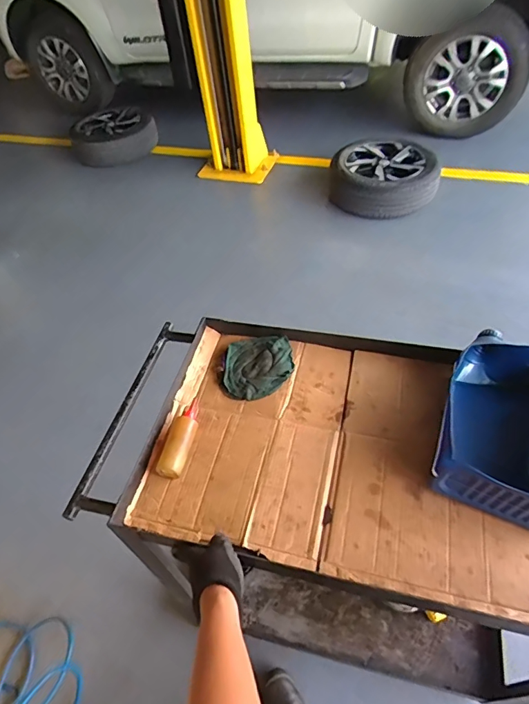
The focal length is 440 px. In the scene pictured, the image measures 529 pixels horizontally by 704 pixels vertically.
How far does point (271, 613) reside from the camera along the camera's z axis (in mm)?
1255

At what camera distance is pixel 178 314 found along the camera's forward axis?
2.491 metres

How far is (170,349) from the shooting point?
50.23 inches

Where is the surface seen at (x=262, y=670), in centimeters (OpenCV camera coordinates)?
(-0.7, 88.1, 119.2)

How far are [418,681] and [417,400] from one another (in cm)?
86.9

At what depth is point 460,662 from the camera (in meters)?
1.151

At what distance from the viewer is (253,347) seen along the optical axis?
911mm

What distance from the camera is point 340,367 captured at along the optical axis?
87.2 centimetres

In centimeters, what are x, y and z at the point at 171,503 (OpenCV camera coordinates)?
(-15.4, 25.2, 72.1)

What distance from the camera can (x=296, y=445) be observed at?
0.773 metres

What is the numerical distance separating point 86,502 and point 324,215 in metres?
2.193

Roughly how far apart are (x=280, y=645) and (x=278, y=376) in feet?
2.820

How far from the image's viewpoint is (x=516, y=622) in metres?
0.567

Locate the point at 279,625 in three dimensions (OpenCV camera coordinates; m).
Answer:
(0.042, 0.785, 1.241)

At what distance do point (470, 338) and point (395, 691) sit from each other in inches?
62.36

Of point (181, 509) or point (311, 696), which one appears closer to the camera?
point (181, 509)

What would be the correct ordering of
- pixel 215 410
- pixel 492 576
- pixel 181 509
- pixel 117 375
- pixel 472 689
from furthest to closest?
pixel 117 375 > pixel 472 689 > pixel 215 410 > pixel 181 509 > pixel 492 576

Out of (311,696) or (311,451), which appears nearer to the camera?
(311,451)

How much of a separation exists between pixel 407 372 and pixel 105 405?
151.0 centimetres

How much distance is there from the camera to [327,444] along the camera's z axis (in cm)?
77.7

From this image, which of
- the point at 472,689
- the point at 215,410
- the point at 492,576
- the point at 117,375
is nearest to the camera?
the point at 492,576

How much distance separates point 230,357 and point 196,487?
282 millimetres

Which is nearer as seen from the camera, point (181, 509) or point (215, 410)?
point (181, 509)
